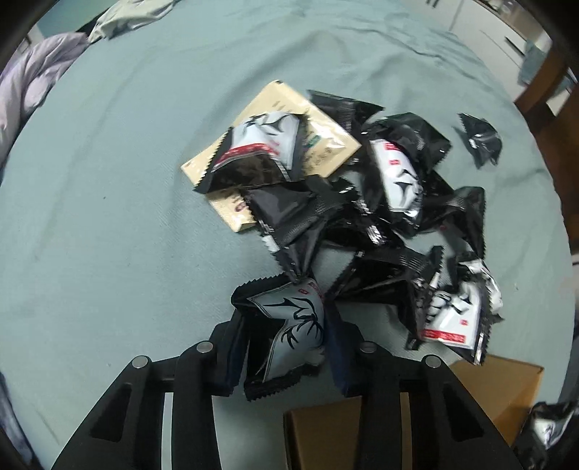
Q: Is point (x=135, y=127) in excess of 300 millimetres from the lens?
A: no
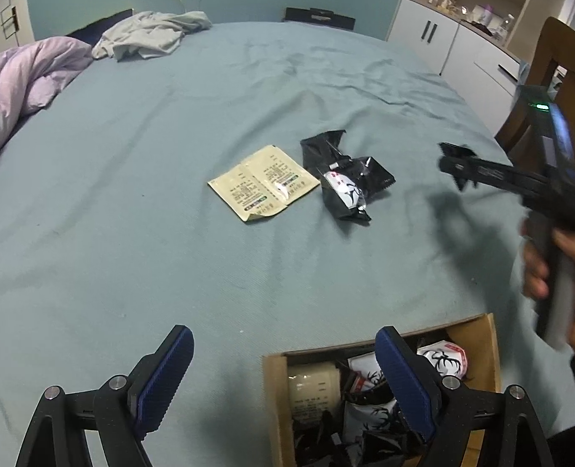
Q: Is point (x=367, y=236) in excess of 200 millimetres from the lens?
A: yes
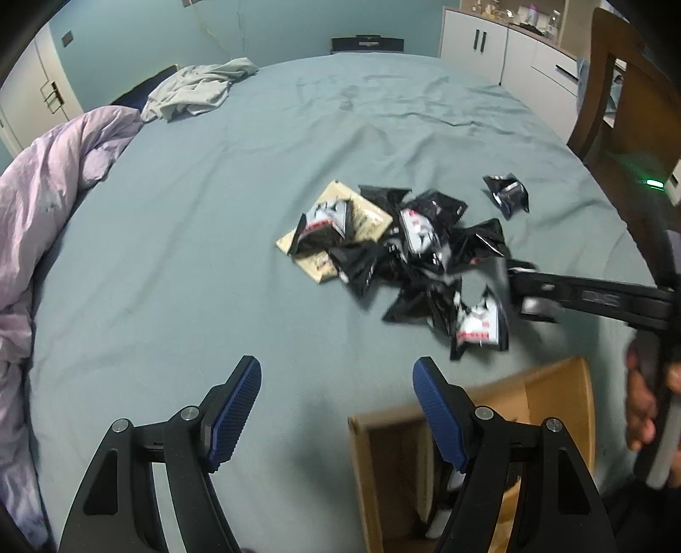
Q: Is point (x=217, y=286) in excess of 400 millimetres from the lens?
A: no
